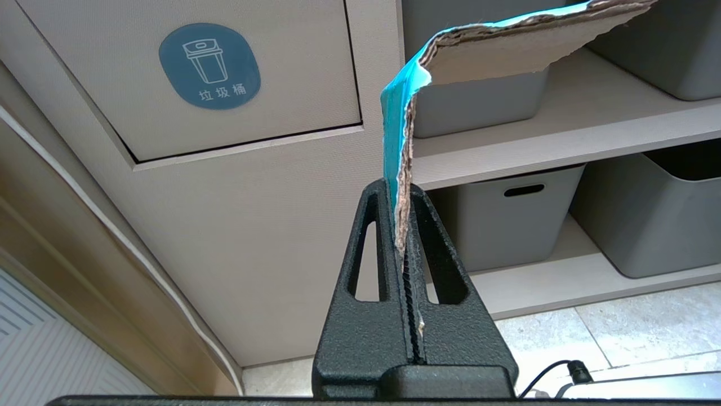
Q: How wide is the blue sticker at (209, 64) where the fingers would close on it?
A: 3.8 inches
